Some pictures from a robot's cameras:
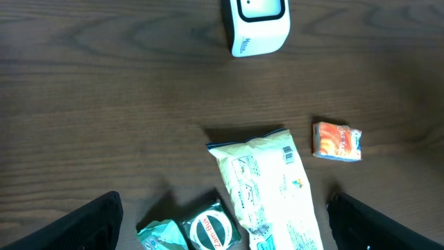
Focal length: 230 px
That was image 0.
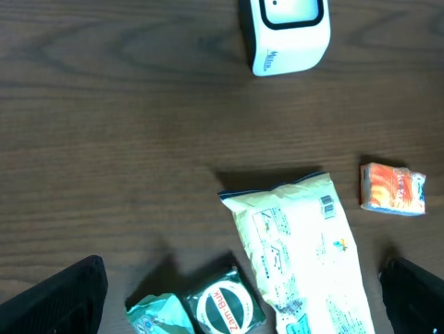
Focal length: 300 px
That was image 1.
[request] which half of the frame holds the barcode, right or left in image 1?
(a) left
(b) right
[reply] b
